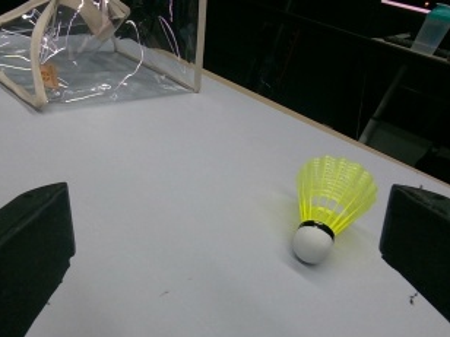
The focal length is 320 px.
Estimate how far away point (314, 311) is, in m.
0.197
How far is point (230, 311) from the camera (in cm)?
18.4
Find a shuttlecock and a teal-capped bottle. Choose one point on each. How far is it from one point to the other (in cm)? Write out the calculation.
Shuttlecock: at (330, 204), depth ≈ 23.7 cm
Teal-capped bottle: at (436, 26), depth ≈ 99.5 cm
Difference in the image plane ≈ 81.2 cm
Depth difference = 99.5 − 23.7 = 75.8 cm
Straight-line distance = √(difference in the image plane² + depth difference²) = √(81.2² + 75.8²) = 111.1 cm
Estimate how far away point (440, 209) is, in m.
0.073
